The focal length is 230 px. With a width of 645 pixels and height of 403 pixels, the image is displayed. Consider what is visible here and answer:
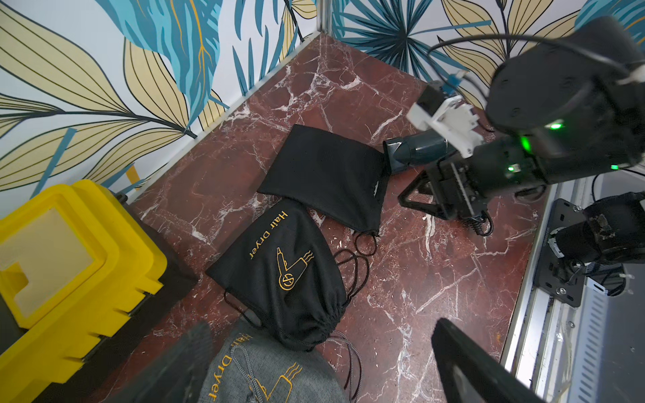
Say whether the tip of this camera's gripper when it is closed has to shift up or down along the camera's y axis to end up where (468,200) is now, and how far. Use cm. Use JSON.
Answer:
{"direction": "up", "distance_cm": 5.1}

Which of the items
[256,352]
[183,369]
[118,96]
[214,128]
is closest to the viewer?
[183,369]

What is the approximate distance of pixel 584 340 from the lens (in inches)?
14.93

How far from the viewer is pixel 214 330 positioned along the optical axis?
0.375 m

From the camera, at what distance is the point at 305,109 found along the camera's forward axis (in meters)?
0.578

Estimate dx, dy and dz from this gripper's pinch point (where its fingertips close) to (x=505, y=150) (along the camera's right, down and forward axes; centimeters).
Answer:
(18.4, -9.7, 13.1)

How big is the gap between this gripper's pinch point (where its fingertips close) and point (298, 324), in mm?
259

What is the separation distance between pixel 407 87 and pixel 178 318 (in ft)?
2.342

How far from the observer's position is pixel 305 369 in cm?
29.3

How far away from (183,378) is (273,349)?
0.879 ft

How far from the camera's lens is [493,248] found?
1.449 ft

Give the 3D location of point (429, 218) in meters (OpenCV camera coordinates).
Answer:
(0.221, 0.035, 0.466)

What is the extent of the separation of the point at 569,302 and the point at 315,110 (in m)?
0.619

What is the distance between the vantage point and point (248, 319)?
1.213 feet

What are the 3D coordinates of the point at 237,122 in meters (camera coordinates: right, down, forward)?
(-0.209, -0.181, 0.556)

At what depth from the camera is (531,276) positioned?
0.420 metres

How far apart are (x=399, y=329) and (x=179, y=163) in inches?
21.46

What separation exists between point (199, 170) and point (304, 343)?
398mm

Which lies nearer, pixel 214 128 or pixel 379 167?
pixel 379 167

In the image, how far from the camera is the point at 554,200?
484 mm

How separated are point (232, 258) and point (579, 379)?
583 mm

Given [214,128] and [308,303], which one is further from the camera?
[214,128]

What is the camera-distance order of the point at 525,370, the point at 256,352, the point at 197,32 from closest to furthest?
the point at 256,352 → the point at 525,370 → the point at 197,32

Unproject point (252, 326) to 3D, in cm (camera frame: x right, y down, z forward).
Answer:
(-11.2, 18.9, 36.3)

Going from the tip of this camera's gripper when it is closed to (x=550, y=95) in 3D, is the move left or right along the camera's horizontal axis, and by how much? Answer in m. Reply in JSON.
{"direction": "right", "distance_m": 0.152}

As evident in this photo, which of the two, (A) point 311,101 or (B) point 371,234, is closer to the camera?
(B) point 371,234

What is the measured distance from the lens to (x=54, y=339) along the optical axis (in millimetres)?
222
